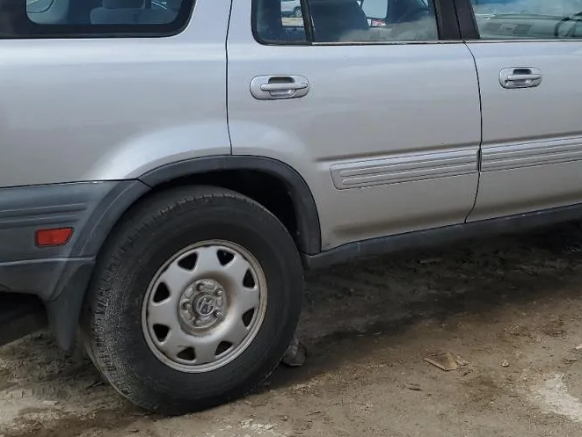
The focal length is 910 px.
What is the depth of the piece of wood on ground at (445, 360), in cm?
368.4
